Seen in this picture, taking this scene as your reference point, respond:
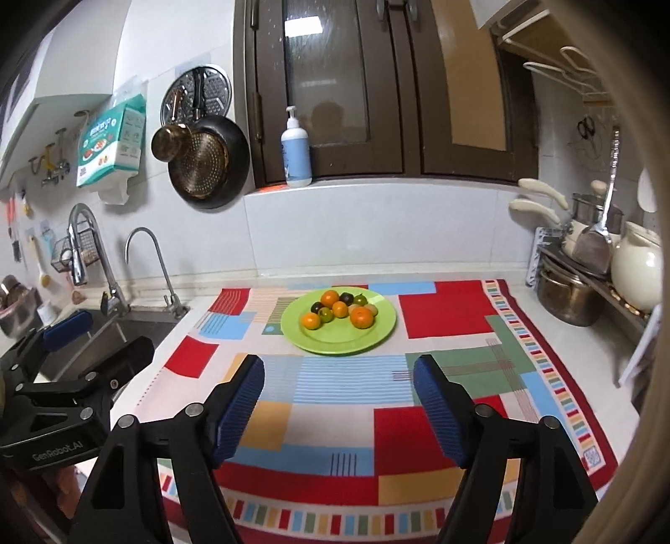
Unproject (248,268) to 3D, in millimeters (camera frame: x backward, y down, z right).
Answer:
(-622, -48, -229)

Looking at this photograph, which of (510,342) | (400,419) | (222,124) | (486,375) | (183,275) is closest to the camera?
(400,419)

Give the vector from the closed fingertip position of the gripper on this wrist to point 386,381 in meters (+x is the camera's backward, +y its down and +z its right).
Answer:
(-0.229, 0.102, 0.069)

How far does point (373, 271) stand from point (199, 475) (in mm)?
564

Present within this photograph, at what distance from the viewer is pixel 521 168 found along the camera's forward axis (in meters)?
0.502

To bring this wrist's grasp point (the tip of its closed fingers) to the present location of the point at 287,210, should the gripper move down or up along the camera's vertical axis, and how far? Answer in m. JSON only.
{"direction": "up", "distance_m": 0.209}

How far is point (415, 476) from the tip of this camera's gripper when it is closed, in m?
0.212

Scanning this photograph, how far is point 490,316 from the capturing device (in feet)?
1.543

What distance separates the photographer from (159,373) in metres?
0.361

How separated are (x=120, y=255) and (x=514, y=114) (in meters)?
1.248

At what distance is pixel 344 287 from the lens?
1.917 ft

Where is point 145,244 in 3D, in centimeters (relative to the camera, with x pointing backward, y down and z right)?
(-60.3, -13.1, -57.8)

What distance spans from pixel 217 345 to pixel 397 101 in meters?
0.658

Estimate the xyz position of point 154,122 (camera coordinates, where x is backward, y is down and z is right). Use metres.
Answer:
(-0.433, -0.429, -0.478)

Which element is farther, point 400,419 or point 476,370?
point 476,370

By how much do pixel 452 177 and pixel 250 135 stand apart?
1.642 feet

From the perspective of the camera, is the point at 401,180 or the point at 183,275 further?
the point at 183,275

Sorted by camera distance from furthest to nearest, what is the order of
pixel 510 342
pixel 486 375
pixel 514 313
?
pixel 514 313 → pixel 510 342 → pixel 486 375

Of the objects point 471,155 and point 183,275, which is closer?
point 471,155

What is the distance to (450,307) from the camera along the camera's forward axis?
51.0cm

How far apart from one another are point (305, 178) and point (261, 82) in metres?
0.289

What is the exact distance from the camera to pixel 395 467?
0.235m

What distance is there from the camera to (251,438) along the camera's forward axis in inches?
10.93

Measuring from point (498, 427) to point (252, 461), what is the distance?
0.959 ft

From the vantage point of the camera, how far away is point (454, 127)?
0.487m

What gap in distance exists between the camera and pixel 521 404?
274 millimetres

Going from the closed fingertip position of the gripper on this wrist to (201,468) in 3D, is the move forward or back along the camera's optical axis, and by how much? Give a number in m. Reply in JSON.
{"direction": "back", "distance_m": 0.080}
